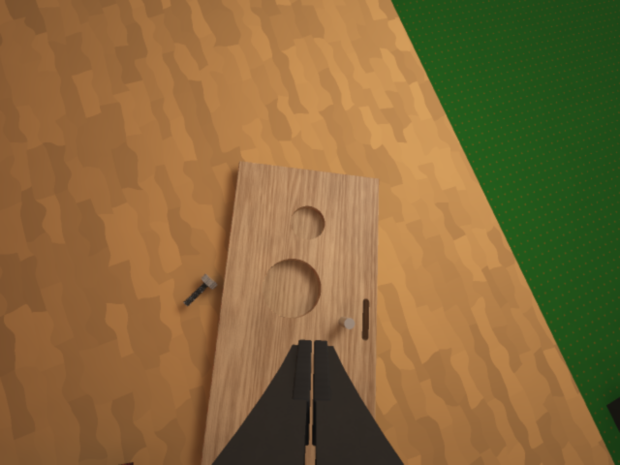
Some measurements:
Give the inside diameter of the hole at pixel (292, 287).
Approx. 0.042 m.
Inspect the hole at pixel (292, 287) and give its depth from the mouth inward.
Approx. 0.009 m.
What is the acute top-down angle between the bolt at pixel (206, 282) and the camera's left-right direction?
Approx. 47°.
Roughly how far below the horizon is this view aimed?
Approx. 75°.
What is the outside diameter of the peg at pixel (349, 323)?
Approx. 0.007 m.
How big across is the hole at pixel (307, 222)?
Approx. 0.026 m.
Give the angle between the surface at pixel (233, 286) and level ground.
Approx. 0°.
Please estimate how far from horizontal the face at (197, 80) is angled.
Approx. 0°.
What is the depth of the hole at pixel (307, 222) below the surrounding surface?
Approx. 0.007 m.
